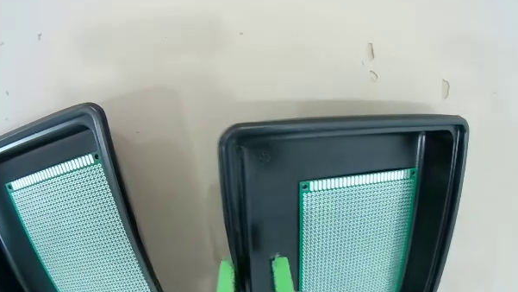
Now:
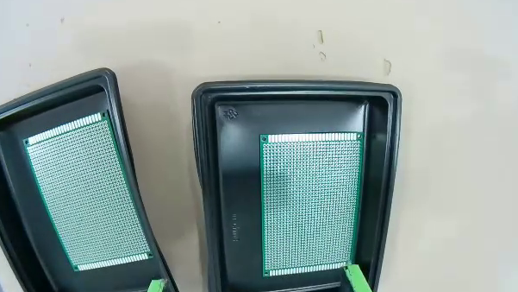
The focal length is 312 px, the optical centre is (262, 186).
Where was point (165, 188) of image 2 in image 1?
[177, 244]
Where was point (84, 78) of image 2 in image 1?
[62, 117]
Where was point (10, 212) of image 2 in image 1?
[1, 264]
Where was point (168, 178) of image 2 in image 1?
[181, 232]
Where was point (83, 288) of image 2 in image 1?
out of view
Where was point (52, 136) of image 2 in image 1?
[37, 182]
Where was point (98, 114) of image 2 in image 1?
[90, 156]
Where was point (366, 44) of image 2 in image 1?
[424, 61]
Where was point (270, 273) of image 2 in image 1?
out of view
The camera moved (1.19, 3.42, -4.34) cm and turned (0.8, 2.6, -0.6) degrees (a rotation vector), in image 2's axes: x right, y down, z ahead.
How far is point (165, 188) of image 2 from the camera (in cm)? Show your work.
In image 1: (177, 244)
Lens distortion: small
Corrected for the turn = (177, 244) rotated by (-0.8, -2.6, 0.6) degrees = (161, 248)
Parallax in y = 248 - 188 = 60 px
Pixels from centre = 248 - 186 = 62 px
Depth = (focal length * move down - pixels from centre * move ahead) / parallax = (312 * 3.42 - 62 * (-4.34)) / 60 = (1067.04 - (-269.08)) / 60 = 1336.12 / 60 = 22.3 cm
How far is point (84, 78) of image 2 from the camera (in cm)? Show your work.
In image 1: (62, 117)
Lens distortion: too large to triangulate
Estimated depth ~ 15.7 cm
